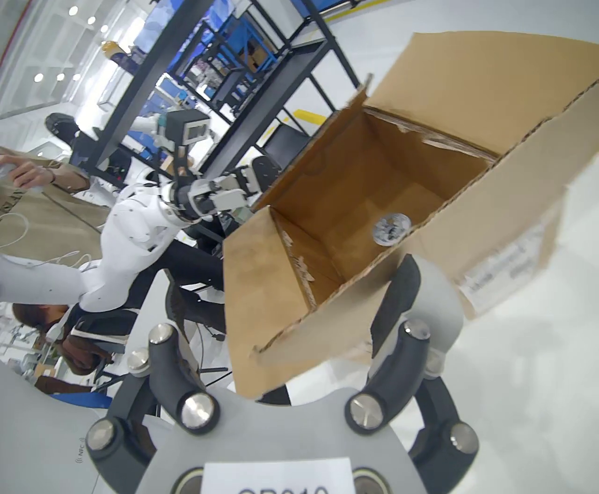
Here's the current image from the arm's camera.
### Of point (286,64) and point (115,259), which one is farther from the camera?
point (286,64)

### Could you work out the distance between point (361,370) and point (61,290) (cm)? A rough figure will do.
64

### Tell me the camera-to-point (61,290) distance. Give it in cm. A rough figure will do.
48

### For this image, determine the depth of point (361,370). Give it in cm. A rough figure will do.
35

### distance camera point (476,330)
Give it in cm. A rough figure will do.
27

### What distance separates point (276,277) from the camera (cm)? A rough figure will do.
31

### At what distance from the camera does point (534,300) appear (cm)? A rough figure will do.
25

